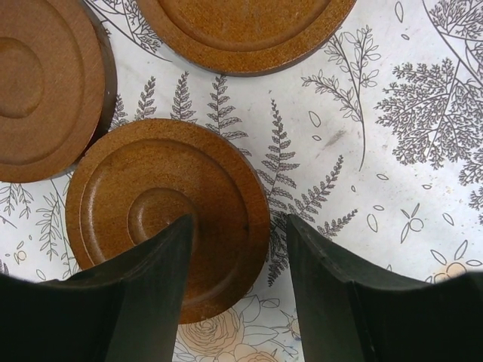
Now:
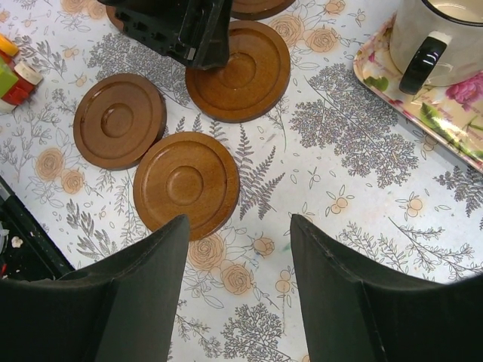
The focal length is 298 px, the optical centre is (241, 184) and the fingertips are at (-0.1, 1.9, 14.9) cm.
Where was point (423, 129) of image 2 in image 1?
out of view
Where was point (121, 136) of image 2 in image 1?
[25, 116]
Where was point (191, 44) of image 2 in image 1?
out of view
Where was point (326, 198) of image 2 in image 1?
[429, 262]
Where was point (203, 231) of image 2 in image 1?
[205, 312]
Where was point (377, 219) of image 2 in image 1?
out of view
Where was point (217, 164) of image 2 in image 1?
[228, 191]
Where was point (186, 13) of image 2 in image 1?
out of view
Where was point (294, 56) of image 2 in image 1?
out of view
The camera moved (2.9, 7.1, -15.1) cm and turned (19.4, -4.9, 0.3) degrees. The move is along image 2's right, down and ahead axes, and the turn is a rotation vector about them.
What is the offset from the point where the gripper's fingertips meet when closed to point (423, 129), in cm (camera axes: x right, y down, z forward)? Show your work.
In image 1: out of view, so can't triangulate
Estimated depth ≈ 24.8 cm
Right of the camera ≈ 15.4 cm
Down from the camera ≈ -4.6 cm
Offset = (right, down, depth) - fingertips = (15.4, -4.6, 24.8) - (-0.1, 1.9, 14.9) = (15.5, -6.5, 9.9) cm
Between the fingers? no
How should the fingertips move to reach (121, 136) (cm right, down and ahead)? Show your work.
In image 1: (25, 116)
Lens distortion: small
Without the rotation = (25, 116) rotated by (-19.4, 4.9, -0.3) degrees = (65, 220)
Parallax in y = 220 - 136 = 84 px
Pixels from centre = 220 - 184 = 36 px
Depth = (focal length * move down - pixels from centre * move ahead) / parallax = (298 * 7.1 - 36 * (-15.1)) / 84 = (2115.8 - (-543.6)) / 84 = 2659.4 / 84 = 31.7 cm
Right of the camera = (x - centre x) * depth / focal length = (121 - 241) * 31.7 / 298 = -12.8 cm
Down from the camera = (y - centre y) * depth / focal length = (136 - 184) * 31.7 / 298 = -5.1 cm
Offset = (right, down, depth) - fingertips = (-12.8, -5.1, 31.7) - (-0.1, 1.9, 14.9) = (-12.7, -7.0, 16.8) cm
Between the fingers? no
